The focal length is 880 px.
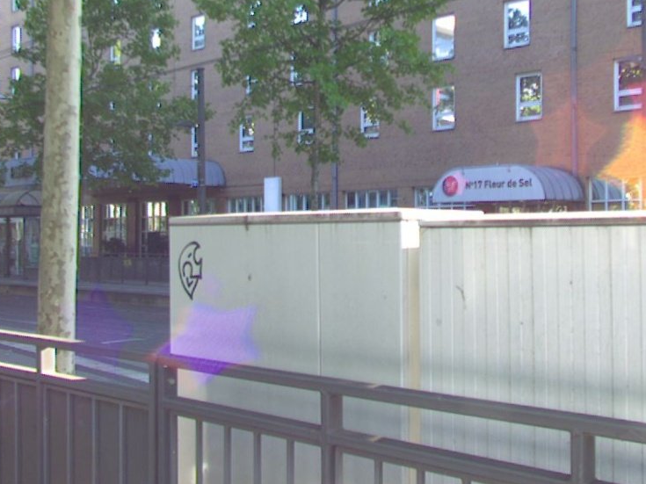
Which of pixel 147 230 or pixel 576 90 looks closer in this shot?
pixel 576 90

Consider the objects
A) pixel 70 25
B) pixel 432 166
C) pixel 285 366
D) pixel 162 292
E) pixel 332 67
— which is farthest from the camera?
pixel 432 166

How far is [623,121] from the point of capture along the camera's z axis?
2965 centimetres

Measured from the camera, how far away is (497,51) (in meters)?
33.2

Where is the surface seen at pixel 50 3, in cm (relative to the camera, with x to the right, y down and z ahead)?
(-132, -112, 421)

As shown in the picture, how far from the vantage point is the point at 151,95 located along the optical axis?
105 ft

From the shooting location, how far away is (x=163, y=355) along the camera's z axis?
12466 millimetres

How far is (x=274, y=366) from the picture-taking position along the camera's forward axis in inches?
447

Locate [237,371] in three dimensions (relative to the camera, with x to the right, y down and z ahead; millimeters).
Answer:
(-1076, 1575, 11026)

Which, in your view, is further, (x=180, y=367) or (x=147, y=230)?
(x=147, y=230)

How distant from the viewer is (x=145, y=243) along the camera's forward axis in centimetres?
4624

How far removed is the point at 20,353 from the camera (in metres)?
10.9

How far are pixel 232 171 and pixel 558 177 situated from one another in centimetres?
1864

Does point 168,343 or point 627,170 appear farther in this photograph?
point 627,170

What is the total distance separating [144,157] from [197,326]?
13.1m

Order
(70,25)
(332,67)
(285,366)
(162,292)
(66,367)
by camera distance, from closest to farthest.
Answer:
(162,292), (70,25), (66,367), (285,366), (332,67)

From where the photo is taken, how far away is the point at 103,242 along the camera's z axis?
5214 cm

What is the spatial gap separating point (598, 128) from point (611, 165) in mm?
1347

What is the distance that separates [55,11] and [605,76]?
28.5m

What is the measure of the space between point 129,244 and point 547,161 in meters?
26.4

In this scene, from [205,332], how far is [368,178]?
73.1 ft

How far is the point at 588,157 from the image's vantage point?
100 ft

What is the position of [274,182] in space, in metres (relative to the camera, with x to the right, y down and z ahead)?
(-2.29, -2.74, 41.22)
